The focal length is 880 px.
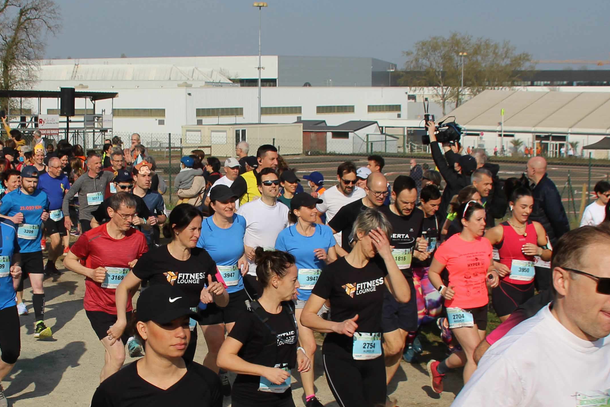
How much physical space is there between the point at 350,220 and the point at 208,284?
2.48 m

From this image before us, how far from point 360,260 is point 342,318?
402 millimetres

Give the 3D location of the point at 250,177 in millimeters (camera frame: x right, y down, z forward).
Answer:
(-762, -341, 12010)

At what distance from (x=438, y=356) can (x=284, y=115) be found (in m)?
67.1

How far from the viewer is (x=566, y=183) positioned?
93.8 ft

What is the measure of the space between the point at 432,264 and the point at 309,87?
71.4 meters

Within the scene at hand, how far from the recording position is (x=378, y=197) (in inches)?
308

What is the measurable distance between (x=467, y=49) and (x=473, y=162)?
68.2 metres

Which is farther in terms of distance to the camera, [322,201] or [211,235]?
[322,201]

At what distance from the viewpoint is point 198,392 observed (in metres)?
3.72

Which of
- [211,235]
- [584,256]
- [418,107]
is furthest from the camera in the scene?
[418,107]

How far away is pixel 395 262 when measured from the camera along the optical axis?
5.74 metres

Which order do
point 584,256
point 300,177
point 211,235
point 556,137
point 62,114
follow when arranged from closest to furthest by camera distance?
point 584,256
point 211,235
point 300,177
point 62,114
point 556,137

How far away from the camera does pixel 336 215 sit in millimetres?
9044

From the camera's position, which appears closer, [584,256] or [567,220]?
[584,256]

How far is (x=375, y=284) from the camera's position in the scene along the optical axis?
5888mm

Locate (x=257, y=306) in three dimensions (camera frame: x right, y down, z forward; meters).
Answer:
(-0.33, 0.70, 6.01)

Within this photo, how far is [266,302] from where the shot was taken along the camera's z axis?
5547mm

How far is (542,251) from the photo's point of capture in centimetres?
828

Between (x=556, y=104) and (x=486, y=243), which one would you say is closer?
(x=486, y=243)

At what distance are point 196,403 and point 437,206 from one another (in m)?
6.51

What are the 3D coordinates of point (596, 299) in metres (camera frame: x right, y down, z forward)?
(0.99, 0.33, 3.17)

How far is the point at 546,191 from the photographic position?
407 inches
